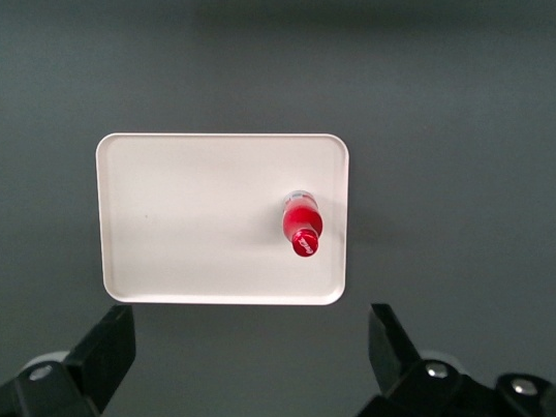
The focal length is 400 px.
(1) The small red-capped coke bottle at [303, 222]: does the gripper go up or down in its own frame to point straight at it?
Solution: down
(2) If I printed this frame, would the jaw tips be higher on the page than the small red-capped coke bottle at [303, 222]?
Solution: no
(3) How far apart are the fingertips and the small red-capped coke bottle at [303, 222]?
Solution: 30.0 cm
